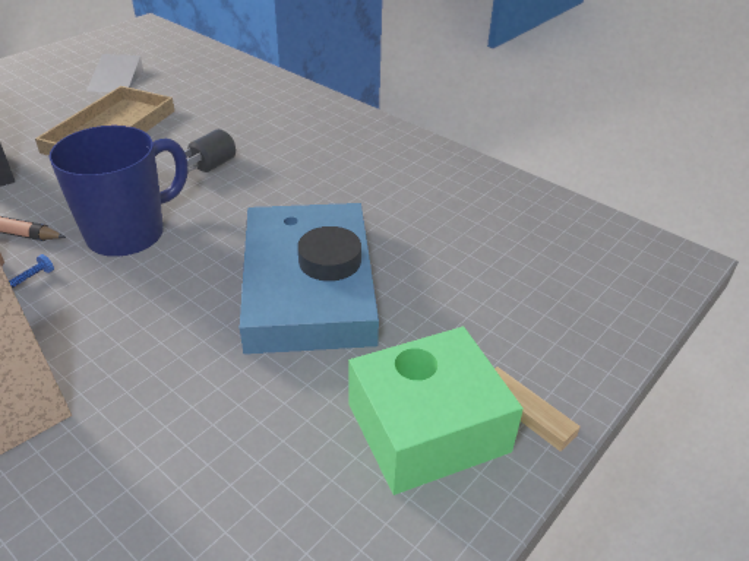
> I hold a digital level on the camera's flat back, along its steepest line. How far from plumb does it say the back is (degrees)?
41
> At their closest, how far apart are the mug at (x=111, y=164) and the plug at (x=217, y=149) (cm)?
3
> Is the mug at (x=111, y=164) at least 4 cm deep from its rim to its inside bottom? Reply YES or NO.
YES.
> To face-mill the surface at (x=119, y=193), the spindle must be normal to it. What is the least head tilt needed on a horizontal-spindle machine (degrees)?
3
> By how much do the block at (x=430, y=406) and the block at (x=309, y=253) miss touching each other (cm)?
4
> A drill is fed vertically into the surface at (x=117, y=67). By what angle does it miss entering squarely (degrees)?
16
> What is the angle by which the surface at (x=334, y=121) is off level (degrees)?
0
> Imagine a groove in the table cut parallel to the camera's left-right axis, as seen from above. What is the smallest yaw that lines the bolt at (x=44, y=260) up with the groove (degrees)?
56
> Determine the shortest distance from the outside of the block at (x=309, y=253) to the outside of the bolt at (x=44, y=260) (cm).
14
